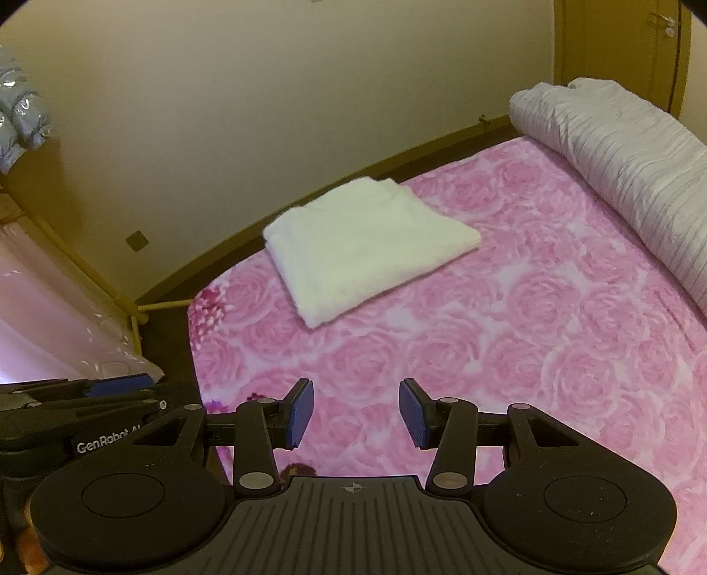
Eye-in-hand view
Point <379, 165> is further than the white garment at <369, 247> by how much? roughly 39.3 inches
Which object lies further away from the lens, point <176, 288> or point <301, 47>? point <176, 288>
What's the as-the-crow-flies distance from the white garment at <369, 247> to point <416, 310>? roughly 4.8 inches
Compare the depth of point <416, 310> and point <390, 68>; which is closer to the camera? point <416, 310>
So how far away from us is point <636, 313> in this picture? roughly 15.8 inches
